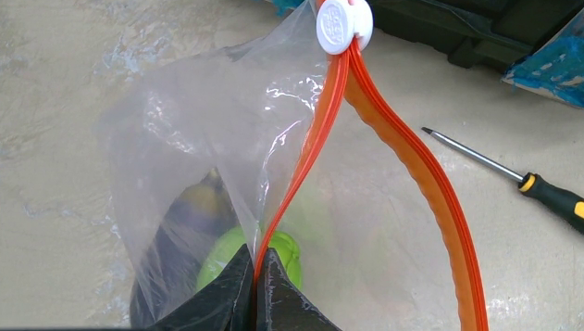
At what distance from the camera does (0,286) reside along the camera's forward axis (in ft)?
1.148

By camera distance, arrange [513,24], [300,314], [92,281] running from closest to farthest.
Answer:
[300,314], [513,24], [92,281]

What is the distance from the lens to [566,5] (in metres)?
0.230

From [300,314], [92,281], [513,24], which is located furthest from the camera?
[92,281]

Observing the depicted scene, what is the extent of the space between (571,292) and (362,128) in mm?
234

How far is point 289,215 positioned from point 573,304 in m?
0.262

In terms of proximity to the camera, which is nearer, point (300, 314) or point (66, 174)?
point (300, 314)

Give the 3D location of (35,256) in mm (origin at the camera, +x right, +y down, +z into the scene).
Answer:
(-236, 83, 354)

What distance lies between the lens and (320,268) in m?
0.353

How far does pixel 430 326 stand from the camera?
0.346 meters

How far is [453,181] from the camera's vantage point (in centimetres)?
36.4

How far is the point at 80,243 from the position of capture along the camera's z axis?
35.5 cm

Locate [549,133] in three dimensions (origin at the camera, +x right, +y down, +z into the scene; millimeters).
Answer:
(234, -29, 369)

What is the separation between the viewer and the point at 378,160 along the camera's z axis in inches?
14.42

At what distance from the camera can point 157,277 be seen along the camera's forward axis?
0.333 metres

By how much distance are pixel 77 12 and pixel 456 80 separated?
1.203ft

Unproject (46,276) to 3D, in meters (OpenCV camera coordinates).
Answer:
(-0.225, 0.102, 0.351)

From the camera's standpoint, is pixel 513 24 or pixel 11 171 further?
pixel 11 171

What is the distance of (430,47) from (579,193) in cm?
18.7

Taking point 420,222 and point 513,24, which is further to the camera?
point 420,222

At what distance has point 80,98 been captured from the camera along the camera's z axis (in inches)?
14.73

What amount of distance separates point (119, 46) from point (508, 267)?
1.350ft

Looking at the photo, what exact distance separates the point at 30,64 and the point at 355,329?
393 millimetres
